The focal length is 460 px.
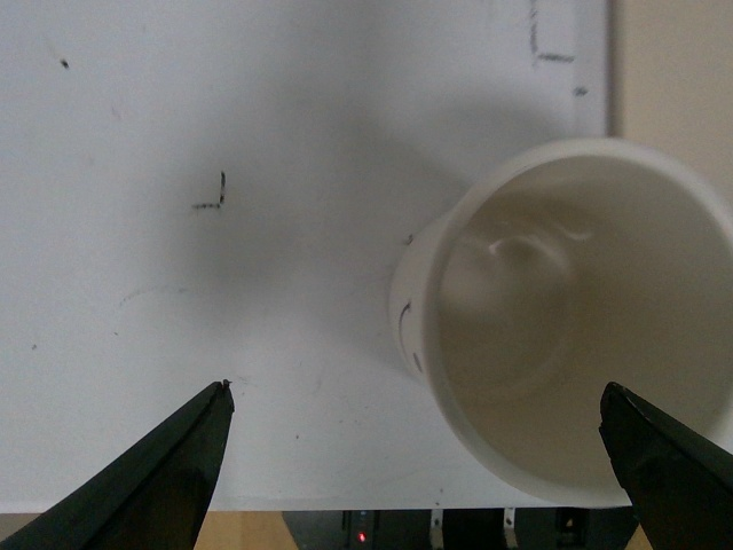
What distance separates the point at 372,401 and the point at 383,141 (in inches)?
4.40

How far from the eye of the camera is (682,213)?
125 mm

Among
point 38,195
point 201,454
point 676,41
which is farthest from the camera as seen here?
point 676,41

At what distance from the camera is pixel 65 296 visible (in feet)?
0.604

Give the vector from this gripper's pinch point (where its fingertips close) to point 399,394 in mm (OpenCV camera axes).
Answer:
(5, 27, 93)

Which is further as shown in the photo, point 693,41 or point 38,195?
point 693,41

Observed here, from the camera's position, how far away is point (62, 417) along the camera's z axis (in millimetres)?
183

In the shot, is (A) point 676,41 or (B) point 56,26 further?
(A) point 676,41

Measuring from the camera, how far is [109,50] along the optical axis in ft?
0.617

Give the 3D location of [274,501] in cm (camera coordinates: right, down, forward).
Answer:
(-3.8, 9.2, 19.0)

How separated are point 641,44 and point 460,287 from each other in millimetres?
144

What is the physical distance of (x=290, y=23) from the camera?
0.196 meters

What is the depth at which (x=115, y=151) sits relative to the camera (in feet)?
0.615

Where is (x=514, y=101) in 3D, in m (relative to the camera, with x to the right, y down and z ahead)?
(0.067, -0.081, 0.205)

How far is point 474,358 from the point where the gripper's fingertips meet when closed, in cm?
10.2

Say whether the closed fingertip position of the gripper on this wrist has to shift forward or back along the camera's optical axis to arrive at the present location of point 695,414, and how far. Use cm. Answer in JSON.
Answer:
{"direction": "forward", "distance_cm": 2.2}

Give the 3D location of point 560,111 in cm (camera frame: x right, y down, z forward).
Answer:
(8.9, -7.7, 20.7)

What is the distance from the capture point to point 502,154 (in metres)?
0.203

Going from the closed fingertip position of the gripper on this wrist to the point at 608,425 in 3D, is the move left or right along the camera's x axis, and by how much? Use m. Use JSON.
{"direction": "right", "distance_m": 0.043}

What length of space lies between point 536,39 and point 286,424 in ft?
0.669

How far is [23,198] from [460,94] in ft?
0.619

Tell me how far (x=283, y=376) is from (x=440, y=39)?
16.3 cm

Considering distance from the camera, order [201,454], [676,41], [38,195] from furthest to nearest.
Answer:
[676,41]
[38,195]
[201,454]

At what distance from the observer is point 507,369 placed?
7.73 inches

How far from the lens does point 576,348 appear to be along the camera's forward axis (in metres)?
0.191

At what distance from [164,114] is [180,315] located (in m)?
0.084
